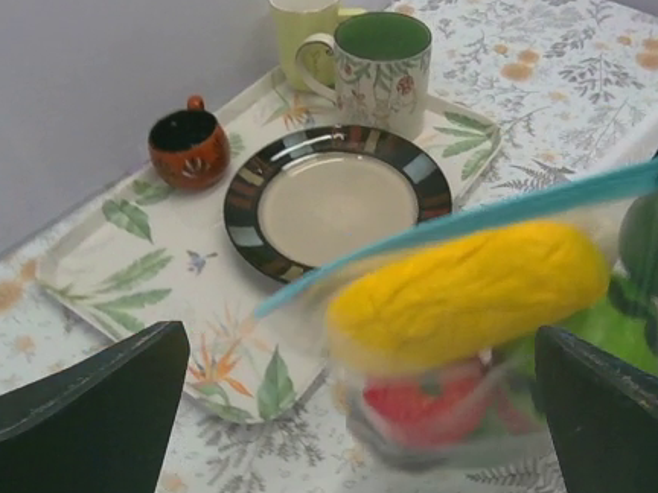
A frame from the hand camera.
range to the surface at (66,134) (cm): 63.0
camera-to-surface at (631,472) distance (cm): 9.3
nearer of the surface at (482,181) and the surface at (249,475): surface at (249,475)
